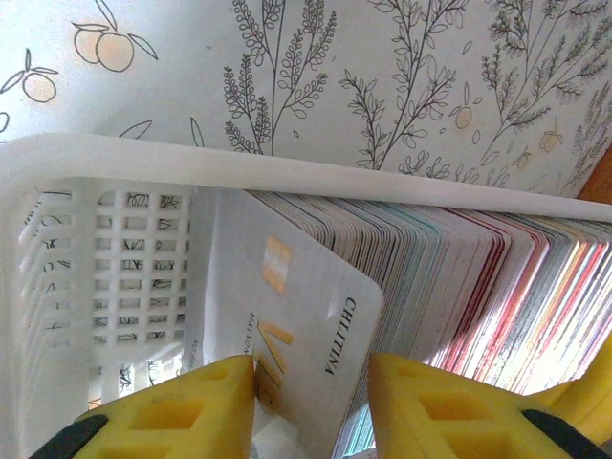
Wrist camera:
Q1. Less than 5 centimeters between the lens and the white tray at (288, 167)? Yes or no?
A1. no

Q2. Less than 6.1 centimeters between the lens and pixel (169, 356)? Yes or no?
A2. no

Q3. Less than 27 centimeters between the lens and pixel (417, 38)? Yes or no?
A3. yes

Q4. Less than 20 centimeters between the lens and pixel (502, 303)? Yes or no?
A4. yes

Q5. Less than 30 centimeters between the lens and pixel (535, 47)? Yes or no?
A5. yes

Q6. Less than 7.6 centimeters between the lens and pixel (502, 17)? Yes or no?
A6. no

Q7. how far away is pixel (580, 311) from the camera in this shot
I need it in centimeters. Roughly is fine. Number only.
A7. 16

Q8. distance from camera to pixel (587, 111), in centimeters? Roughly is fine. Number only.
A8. 20

